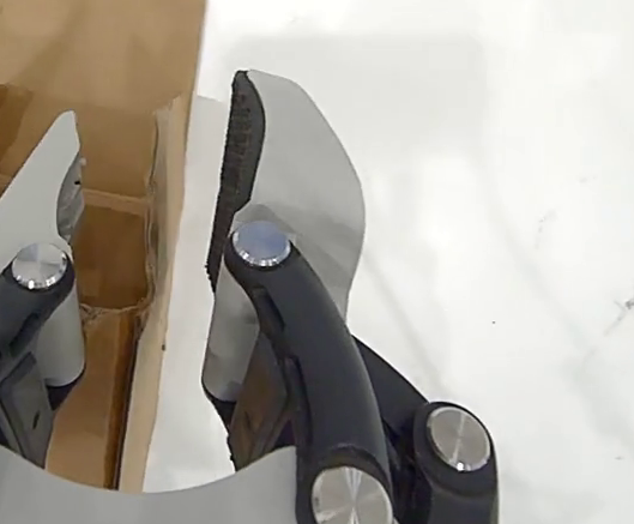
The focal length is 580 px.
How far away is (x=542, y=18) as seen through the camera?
169 millimetres

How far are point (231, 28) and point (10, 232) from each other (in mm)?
104

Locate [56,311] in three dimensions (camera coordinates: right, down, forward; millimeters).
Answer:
(-37, 8, 80)

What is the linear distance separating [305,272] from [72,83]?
122 mm

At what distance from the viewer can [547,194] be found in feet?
0.612

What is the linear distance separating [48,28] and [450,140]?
0.129 meters

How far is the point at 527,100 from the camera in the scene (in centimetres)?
17.7

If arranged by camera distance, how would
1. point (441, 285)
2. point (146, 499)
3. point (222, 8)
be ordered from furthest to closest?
point (441, 285)
point (222, 8)
point (146, 499)

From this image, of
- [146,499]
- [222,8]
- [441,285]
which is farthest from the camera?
[441,285]

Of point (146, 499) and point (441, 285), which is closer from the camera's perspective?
point (146, 499)

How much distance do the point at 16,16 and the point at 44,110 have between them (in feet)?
0.106

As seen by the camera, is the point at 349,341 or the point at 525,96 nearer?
the point at 349,341

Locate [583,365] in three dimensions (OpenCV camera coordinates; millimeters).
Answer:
(77, 30, 205)

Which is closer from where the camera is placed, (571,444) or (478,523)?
(478,523)

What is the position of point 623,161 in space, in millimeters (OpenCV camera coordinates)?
(87, -29, 184)

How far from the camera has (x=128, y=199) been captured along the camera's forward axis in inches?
7.04

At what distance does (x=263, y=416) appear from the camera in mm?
84

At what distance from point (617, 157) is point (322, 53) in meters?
0.090

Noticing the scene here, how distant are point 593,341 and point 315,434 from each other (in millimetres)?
153

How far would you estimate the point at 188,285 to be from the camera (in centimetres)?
19.1

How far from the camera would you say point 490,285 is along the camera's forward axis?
7.69 inches

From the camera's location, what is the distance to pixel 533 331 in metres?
0.201

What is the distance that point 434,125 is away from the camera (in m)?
0.178
